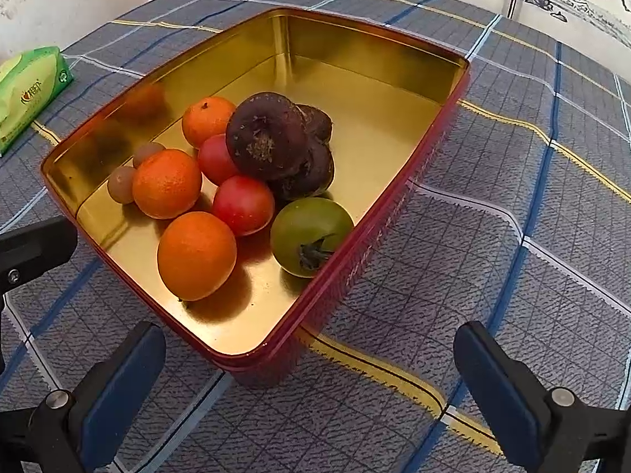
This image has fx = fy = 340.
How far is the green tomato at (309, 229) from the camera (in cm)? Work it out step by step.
True size ≈ 3.7 cm
Edges: (279, 265), (333, 201)
Size in the image = √((333 - 279)² + (265 - 201)²) = 84 px
Depth = focal length · true size / size in the image = 340 · 3.7 / 84 = 15.0 cm
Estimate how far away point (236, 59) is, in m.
0.256
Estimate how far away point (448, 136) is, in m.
0.227
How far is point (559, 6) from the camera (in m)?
0.400
